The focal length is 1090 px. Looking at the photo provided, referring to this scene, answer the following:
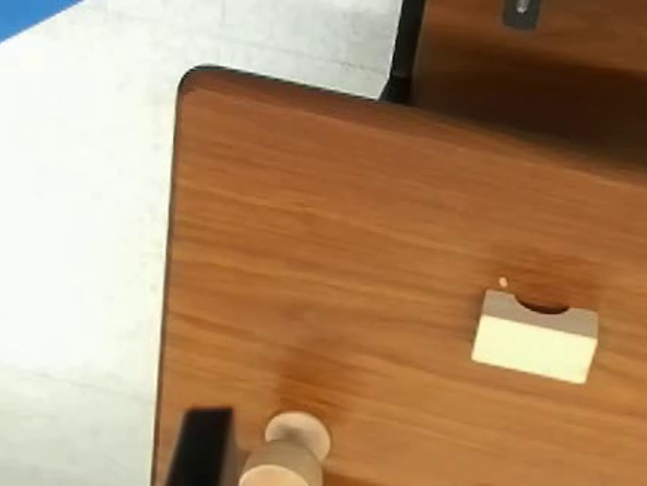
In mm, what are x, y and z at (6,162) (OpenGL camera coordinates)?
(-450, 113, -1570)

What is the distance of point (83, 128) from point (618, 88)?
2.754 feet

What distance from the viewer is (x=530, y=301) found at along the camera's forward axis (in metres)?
0.59

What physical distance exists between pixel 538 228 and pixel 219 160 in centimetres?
17.6

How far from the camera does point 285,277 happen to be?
0.62 meters

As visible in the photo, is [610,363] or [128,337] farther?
[128,337]

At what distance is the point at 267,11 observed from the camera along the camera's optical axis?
4.471ft

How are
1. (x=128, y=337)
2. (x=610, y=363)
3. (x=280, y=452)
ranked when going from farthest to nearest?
(x=128, y=337), (x=280, y=452), (x=610, y=363)

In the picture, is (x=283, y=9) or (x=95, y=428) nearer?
(x=283, y=9)

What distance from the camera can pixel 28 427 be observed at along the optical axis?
1817 millimetres

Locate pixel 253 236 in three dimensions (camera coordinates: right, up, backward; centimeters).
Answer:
(-3.9, 0.3, -61.7)

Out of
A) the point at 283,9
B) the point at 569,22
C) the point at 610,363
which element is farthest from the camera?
the point at 283,9

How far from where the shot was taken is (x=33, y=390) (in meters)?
1.77

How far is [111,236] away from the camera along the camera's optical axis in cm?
158.6

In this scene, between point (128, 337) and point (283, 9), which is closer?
point (283, 9)

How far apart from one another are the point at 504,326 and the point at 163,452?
264 mm

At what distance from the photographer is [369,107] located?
57.5cm

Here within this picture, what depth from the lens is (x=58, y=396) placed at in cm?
176.7

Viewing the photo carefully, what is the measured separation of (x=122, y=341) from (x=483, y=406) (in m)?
1.12

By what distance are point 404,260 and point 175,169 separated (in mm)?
138

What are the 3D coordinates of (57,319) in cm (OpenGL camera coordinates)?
(-41.1, -11.9, -168.7)

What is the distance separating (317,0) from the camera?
4.399ft

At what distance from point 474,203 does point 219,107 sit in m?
0.14
